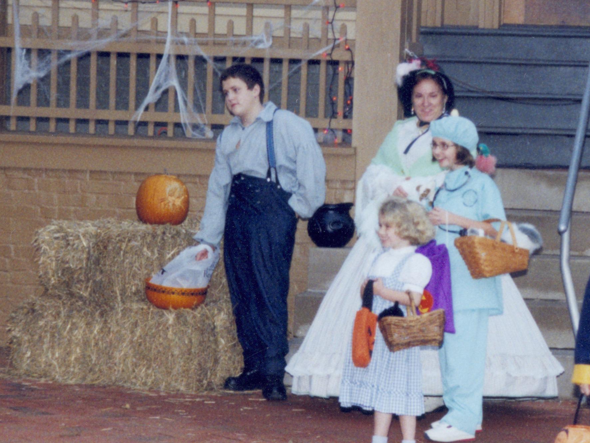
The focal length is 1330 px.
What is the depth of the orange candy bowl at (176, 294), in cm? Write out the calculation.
Opposite edges: (144, 291), (204, 299)
True size ≈ 34.4 cm
Size in the image = √((204 - 144)² + (299 - 291)²) = 61 px
Depth = focal length × true size / size in the image = 1330 × 34.4 / 61 = 750.0 cm
